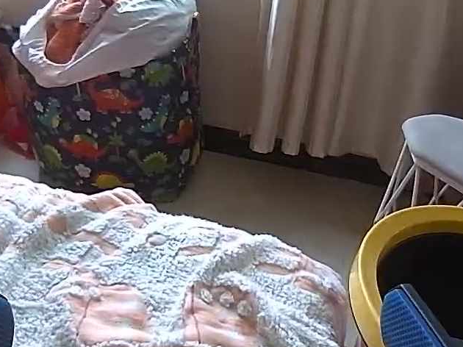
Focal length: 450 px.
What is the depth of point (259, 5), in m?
1.329
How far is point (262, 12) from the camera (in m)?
1.269
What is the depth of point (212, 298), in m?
0.309
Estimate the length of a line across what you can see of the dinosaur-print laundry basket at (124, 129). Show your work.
Real size ≈ 51.0 cm
Edge pixels: (28, 125), (200, 107)
Apparent size = √((200 - 28)² + (125 - 107)²) = 173 px
